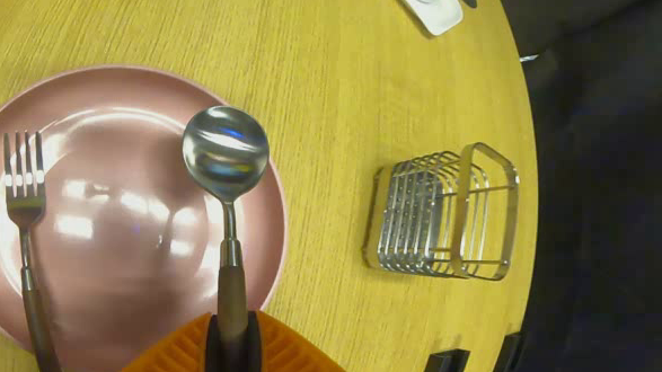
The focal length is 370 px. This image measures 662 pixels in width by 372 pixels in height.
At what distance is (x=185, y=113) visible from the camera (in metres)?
0.222

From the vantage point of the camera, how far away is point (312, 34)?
32.4 centimetres

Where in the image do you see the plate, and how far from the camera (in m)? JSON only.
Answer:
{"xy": [117, 93], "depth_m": 0.195}

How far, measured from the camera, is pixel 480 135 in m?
0.457

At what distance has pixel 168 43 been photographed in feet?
0.792

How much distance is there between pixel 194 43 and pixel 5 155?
6.75 inches

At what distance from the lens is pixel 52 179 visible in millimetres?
176

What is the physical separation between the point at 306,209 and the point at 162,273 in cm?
12.4

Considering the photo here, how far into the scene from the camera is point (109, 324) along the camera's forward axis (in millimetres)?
184

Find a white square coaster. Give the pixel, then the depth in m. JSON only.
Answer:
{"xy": [427, 8], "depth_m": 0.443}

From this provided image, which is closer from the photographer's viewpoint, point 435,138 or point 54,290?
point 54,290

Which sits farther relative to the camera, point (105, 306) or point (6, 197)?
point (105, 306)

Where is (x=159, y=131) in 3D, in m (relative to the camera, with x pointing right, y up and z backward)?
(-0.109, 0.041, -0.217)

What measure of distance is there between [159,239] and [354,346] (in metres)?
0.203

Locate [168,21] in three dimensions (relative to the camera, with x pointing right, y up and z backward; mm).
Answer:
(-121, 150, -244)

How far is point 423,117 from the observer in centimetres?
39.1

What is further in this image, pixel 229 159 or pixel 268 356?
pixel 229 159

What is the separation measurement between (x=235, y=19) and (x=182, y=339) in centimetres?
28.3

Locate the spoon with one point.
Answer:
(227, 206)

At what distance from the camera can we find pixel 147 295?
0.201 meters
